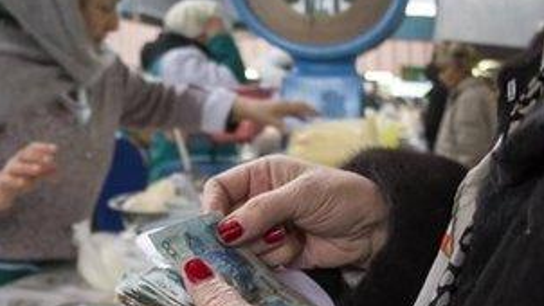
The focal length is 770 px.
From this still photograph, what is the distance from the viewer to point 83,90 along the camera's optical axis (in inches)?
98.0

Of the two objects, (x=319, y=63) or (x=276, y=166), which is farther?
(x=319, y=63)

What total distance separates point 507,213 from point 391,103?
1000 centimetres

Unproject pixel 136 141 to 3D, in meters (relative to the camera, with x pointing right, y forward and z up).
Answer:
(-0.75, 4.18, 0.07)

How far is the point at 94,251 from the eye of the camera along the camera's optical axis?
213 centimetres

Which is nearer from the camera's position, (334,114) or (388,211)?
(388,211)

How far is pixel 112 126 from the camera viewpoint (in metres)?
2.66

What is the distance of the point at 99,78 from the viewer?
8.60 ft

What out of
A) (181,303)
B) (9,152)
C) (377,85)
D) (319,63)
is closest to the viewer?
(181,303)

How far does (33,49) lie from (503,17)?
5.60 ft

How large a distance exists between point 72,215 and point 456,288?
182 cm

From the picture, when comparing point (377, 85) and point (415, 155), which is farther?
point (377, 85)

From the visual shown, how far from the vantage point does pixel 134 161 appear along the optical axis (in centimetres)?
365

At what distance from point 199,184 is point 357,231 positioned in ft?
5.38

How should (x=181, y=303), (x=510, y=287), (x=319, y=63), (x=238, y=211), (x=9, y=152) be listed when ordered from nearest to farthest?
(x=510, y=287) → (x=181, y=303) → (x=238, y=211) → (x=9, y=152) → (x=319, y=63)

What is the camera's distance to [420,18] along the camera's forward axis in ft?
11.1

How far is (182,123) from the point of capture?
3060 millimetres

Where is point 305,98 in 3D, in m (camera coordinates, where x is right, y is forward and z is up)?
(0.12, 2.94, 0.20)

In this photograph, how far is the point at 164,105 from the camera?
298 centimetres

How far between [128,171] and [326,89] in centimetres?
118

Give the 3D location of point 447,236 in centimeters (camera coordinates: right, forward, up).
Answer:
(18, 85, -9)

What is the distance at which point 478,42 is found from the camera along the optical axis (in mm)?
3129

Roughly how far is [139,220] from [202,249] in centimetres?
140
